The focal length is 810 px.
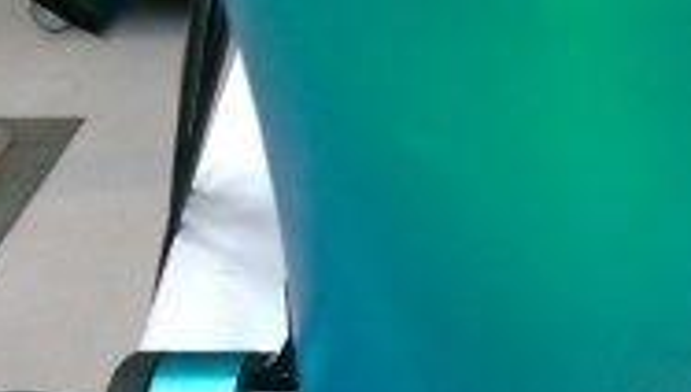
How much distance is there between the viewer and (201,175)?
0.368 metres

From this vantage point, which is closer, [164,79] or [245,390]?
[245,390]

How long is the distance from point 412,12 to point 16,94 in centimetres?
200.6

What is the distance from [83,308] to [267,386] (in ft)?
4.227

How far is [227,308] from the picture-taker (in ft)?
0.974

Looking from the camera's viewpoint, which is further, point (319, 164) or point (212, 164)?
point (212, 164)

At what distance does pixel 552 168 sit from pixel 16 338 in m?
1.338

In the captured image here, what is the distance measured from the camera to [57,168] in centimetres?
164.4

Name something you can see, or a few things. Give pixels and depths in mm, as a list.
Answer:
- bottle (644, 190): 43 mm

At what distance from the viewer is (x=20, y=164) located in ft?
5.467

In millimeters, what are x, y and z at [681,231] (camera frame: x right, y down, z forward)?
(19, 2, 44)

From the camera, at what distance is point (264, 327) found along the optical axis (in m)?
0.286

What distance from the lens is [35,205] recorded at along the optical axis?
1.551m

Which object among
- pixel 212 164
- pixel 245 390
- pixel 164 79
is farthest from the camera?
pixel 164 79

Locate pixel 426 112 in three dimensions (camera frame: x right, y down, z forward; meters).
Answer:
(0.005, -0.005, 0.047)

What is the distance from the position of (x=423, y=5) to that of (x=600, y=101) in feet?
0.036

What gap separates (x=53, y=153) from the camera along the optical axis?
1687 millimetres

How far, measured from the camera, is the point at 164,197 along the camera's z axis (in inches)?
59.73
